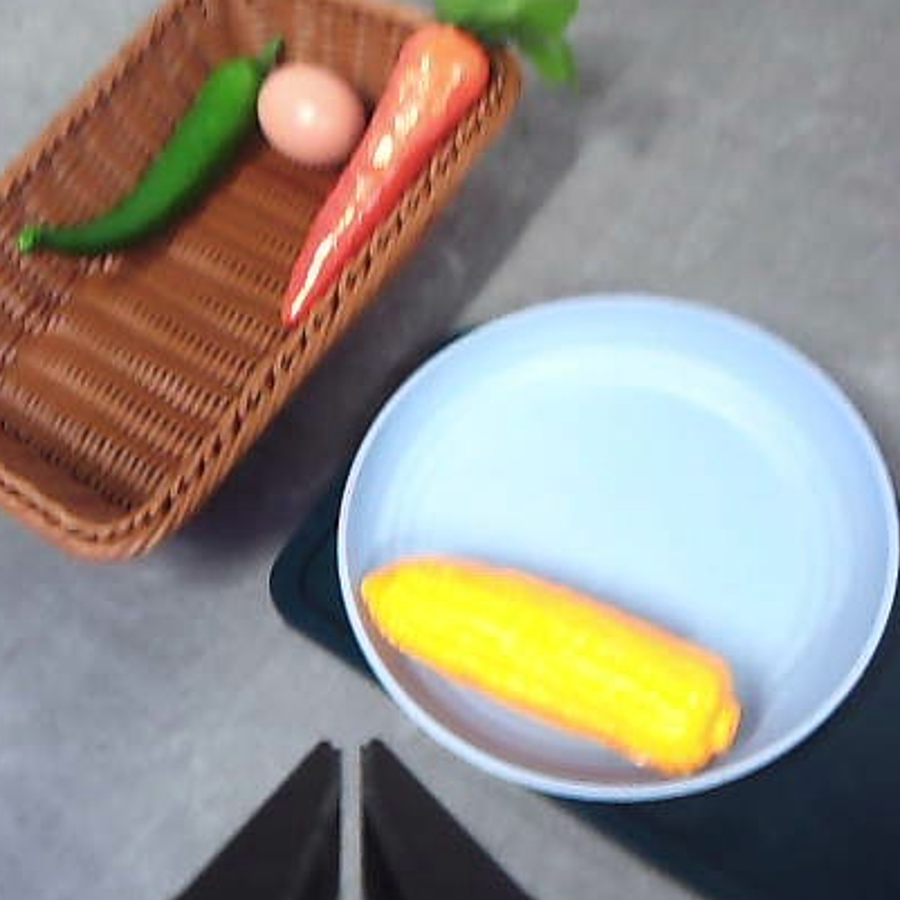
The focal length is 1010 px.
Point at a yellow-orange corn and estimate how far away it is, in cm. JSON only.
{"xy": [550, 656], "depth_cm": 33.9}
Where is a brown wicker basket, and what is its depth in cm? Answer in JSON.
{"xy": [39, 373], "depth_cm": 47.9}
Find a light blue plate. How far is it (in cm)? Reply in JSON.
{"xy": [665, 420], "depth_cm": 41.7}
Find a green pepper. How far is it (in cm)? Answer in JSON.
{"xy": [160, 160], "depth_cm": 50.5}
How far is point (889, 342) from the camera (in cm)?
41.9
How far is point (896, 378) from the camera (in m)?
0.411
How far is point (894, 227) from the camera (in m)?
0.443
